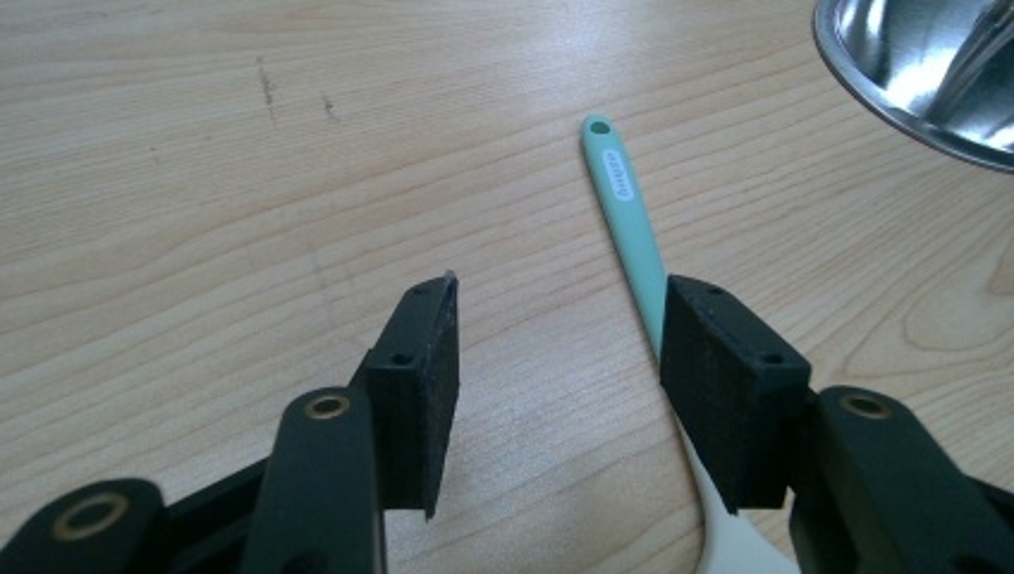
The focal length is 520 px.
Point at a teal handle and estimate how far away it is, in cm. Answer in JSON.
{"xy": [606, 159], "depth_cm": 18.8}
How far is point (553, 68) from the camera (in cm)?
22.2
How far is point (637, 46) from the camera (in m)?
0.234
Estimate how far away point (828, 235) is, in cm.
18.6
